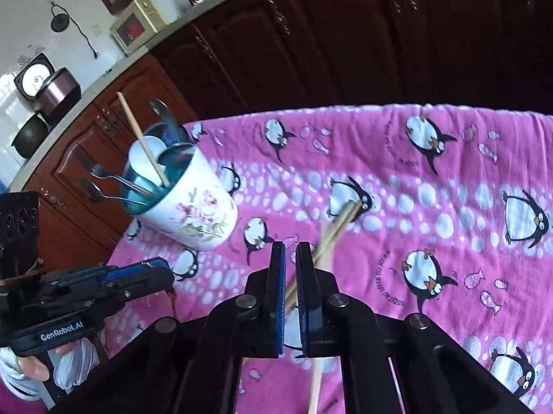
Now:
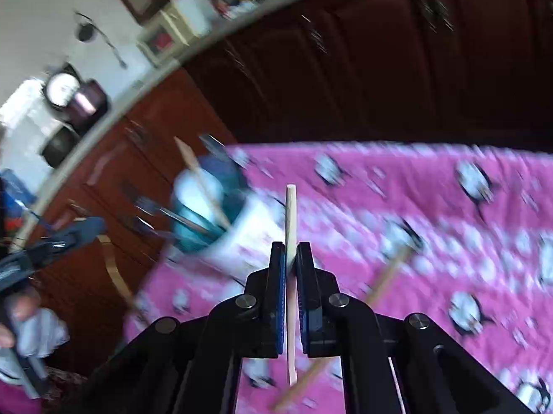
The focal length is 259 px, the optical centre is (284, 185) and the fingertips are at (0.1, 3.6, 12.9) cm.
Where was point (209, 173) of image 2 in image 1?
[159, 138]
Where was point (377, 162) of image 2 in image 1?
[320, 120]
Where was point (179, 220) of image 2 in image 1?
[130, 186]
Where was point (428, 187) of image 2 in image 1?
[375, 143]
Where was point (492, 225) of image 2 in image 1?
[447, 180]
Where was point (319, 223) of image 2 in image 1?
[267, 188]
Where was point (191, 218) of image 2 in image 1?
[141, 184]
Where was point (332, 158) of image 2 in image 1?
[277, 120]
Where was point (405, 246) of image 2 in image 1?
[352, 204]
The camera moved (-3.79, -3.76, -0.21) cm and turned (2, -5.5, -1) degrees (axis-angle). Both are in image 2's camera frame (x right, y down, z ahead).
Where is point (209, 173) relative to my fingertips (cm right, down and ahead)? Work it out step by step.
Match in image 1: (159, 138)
Lens distortion: too large to triangulate
Depth ≈ 33.6 cm
Right of the camera ≈ -10.1 cm
Down from the camera ≈ -1.6 cm
Offset = (right, down, depth) - fingertips = (-10.1, -1.6, 33.6) - (0.1, 3.6, 12.9) = (-10.2, -5.2, 20.7) cm
Would closing now pinch that exact spot? no
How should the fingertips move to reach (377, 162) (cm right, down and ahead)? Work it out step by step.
Match in image 1: (320, 120)
Lens distortion: small
Without the rotation = (320, 120) rotated by (-2, 5.5, 1) degrees = (346, 129)
Disparity in y = 129 - 162 = -33 px
Pixels from centre = 129 - 185 = -56 px
Depth = (focal length * move down - pixels from centre * move ahead) / disparity = (259 * (-3.76) - (-56) * (-0.21)) / (-33) = (-973.84 - 11.76) / (-33) = -985.6 / (-33) = 29.9 cm
Right of the camera ≈ 11.2 cm
Down from the camera ≈ -2.8 cm
Offset = (right, down, depth) - fingertips = (11.2, -2.8, 29.9) - (0.1, 3.6, 12.9) = (11.1, -6.4, 17.0) cm
Would closing now pinch that exact spot? no
